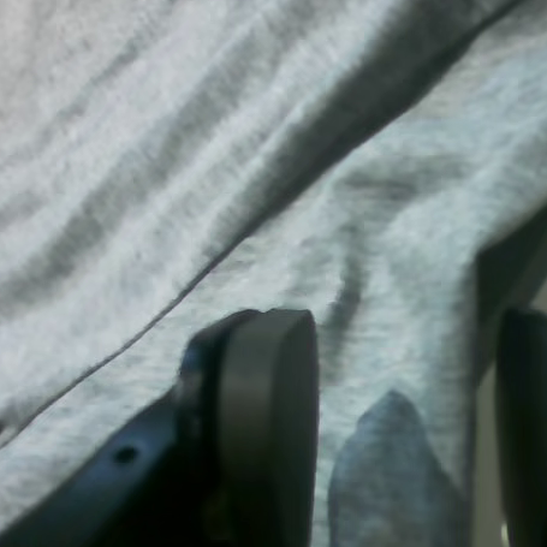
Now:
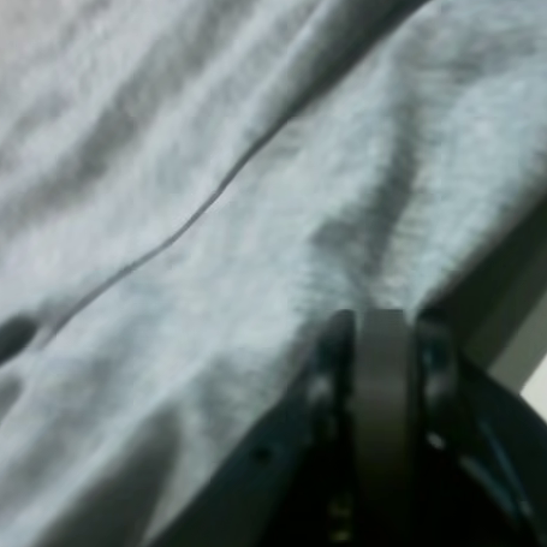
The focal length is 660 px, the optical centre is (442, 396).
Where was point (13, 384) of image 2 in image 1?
out of view
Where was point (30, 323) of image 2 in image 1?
out of view
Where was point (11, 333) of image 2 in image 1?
out of view
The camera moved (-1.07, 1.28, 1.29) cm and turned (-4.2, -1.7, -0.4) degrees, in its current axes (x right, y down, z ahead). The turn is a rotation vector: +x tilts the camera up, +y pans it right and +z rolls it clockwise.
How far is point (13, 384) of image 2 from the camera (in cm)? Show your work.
In image 1: out of view, so can't triangulate
Depth by eye ≈ 17.4 cm
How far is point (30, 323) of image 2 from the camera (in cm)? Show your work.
In image 1: out of view, so can't triangulate
Depth by eye ≈ 18.4 cm
